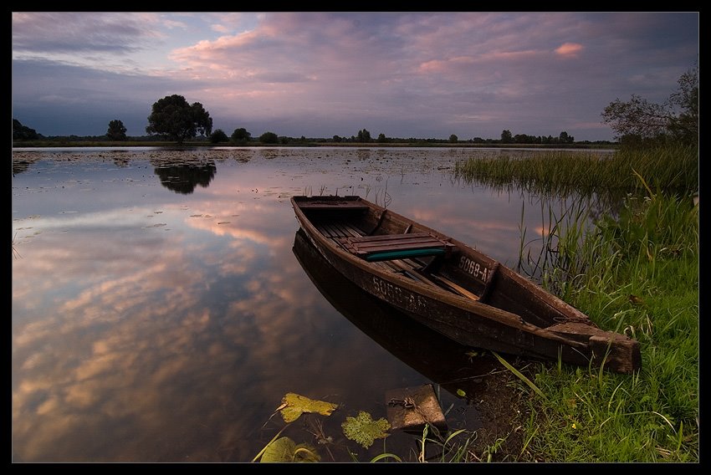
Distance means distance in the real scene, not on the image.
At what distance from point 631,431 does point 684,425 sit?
42 cm

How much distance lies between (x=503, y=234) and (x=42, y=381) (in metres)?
8.22

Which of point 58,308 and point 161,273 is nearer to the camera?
point 58,308

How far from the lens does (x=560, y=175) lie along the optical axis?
1479 cm

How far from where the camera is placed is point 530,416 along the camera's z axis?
2842 mm

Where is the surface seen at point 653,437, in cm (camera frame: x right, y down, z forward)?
(189, 127, 243)

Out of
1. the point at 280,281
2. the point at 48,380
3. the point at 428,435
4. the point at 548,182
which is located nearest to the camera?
the point at 428,435

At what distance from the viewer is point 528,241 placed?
802 cm

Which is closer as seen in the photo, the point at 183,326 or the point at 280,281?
the point at 183,326

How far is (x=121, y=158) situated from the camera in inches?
1193

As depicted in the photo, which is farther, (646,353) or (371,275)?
(371,275)

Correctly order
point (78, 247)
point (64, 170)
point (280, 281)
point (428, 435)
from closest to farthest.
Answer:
point (428, 435)
point (280, 281)
point (78, 247)
point (64, 170)

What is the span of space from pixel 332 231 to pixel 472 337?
477 centimetres

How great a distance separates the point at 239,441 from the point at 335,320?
7.02 feet

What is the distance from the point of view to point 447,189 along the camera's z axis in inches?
595

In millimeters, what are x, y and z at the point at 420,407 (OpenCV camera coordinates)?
(492, 1293, 2920)

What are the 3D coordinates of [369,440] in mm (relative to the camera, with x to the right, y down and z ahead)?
(98, 1438, 2725)

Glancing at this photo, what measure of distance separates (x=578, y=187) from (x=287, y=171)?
47.5 feet

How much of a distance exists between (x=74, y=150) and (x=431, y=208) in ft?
172

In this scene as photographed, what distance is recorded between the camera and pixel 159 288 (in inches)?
218

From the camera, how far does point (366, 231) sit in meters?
8.06

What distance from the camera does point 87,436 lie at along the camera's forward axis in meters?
2.85

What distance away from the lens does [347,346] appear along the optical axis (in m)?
4.14
